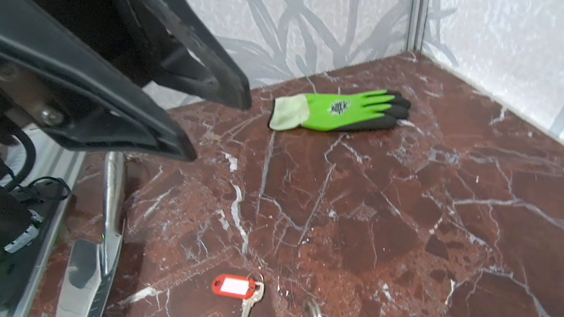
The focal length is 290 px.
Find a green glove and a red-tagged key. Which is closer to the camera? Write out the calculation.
Green glove: at (368, 110), depth ≈ 48.6 cm
Red-tagged key: at (229, 285), depth ≈ 30.5 cm
Depths: 30.5 < 48.6
Answer: red-tagged key
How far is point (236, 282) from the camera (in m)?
0.31
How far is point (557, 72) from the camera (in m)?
0.44
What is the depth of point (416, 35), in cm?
70.2
